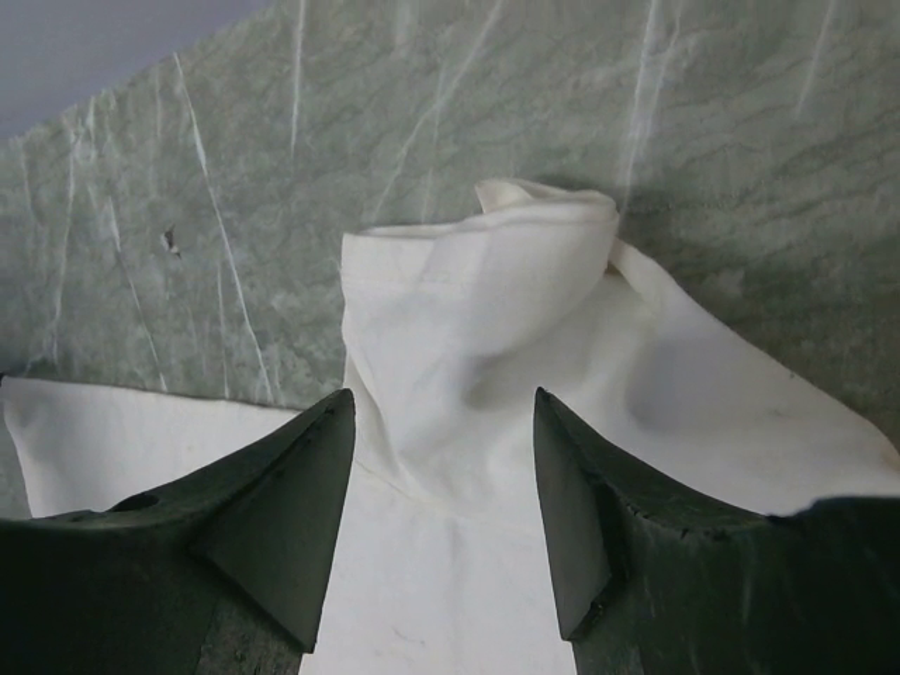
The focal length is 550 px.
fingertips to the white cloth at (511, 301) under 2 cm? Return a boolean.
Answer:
False
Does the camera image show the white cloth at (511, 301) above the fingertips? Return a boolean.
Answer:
True
